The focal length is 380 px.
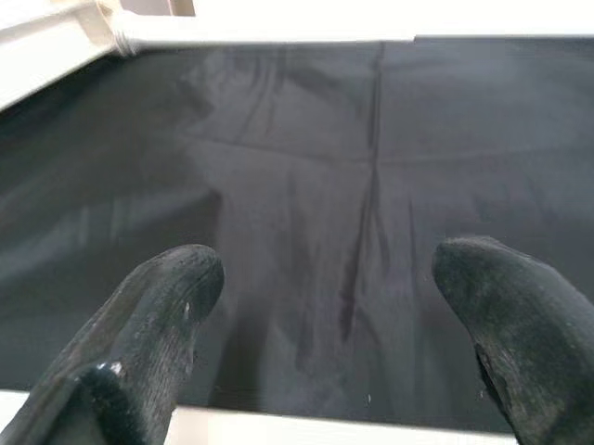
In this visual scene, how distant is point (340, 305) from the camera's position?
0.169 m

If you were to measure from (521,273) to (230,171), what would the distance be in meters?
0.207

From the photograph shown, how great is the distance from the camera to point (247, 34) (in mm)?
454

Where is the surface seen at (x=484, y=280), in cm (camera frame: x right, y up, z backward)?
(4.0, -1.4, -8.0)

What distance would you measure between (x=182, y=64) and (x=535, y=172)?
36.6cm

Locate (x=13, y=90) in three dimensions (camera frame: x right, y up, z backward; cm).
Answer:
(-23.8, 10.5, -31.2)

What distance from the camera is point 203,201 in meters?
0.228

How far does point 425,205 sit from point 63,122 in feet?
1.021

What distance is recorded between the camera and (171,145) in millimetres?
288

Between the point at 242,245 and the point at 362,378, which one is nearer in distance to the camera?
the point at 362,378

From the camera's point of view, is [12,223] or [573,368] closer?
[573,368]

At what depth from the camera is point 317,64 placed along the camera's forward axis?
1.272 ft

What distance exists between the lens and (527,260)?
0.251 feet

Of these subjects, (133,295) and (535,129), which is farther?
(535,129)

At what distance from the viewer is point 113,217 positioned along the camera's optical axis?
220 millimetres

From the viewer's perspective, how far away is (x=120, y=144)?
0.293m

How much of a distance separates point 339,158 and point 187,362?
0.668 feet

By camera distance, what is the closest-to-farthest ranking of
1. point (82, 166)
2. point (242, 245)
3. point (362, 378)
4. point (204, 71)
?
point (362, 378) → point (242, 245) → point (82, 166) → point (204, 71)

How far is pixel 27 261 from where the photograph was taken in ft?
0.636

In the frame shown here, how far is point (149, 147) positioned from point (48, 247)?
0.365 feet

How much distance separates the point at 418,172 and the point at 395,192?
0.089 ft

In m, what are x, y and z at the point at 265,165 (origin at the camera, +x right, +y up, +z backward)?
(-0.021, 0.035, -0.259)

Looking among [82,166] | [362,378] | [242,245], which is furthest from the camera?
[82,166]
